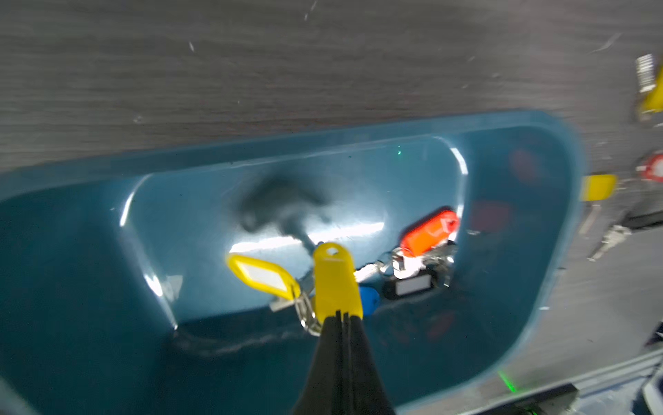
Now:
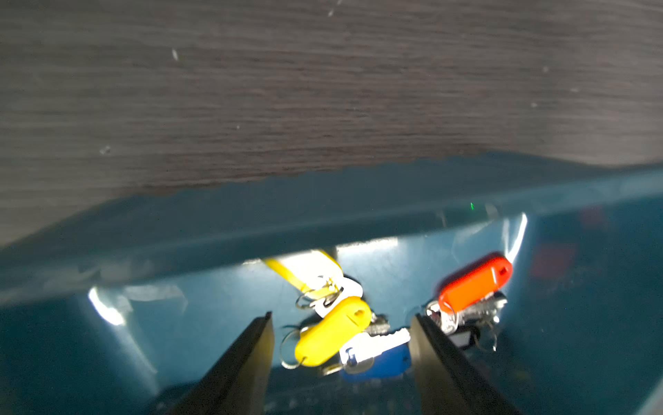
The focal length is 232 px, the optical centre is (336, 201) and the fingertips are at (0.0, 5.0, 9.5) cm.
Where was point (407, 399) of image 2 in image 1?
[379, 334]
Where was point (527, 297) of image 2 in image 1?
[472, 243]
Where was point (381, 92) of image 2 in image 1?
[346, 75]
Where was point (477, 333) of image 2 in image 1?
[435, 276]
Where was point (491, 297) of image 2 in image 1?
[445, 245]
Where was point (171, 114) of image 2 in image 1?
[188, 91]
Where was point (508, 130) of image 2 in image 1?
[445, 106]
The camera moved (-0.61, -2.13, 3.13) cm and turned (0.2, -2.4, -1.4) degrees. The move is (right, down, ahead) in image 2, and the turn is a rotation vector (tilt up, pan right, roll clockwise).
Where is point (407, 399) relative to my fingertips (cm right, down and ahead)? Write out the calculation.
Match in image 1: (379, 334)
Lens distortion: small
Without the rotation = (379, 334) rotated by (-0.2, 2.4, 1.4) degrees = (386, 337)
Shift in y = 337 - 399 = -62 px
Pixels from centre = 337 - 201 = 136 px
Depth = (focal length * move down - pixels from centre * move ahead) / shift = (232 * (-2.13) - 136 * 3.13) / (-62) = (-494.16 - 425.68) / (-62) = -919.84 / (-62) = 14.8 cm
Right of the camera ≈ 4.5 cm
Down from the camera ≈ 11.9 cm
Offset = (right, down, depth) - fingertips = (4.5, 11.9, 14.8) - (0.0, 5.0, 9.5) = (4.5, 6.9, 5.3) cm
If I closed now, would that point be between the fingertips? no
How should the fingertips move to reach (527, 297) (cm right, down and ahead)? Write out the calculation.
Match in image 1: (472, 243)
Lens distortion: small
Without the rotation = (472, 243) rotated by (-0.2, 2.4, 1.4) degrees = (484, 248)
Shift in y = 248 - 297 = -49 px
Pixels from centre = 248 - 201 = 47 px
Depth = (focal length * move down - pixels from centre * move ahead) / shift = (232 * (-2.13) - 47 * 3.13) / (-49) = (-494.16 - 147.11) / (-49) = -641.27 / (-49) = 13.1 cm
Right of the camera ≈ 10.8 cm
Down from the camera ≈ 5.1 cm
Offset = (right, down, depth) - fingertips = (10.8, 5.1, 13.1) - (0.0, 5.0, 9.5) = (10.8, 0.1, 3.6) cm
If I closed now, would that point be between the fingertips? no
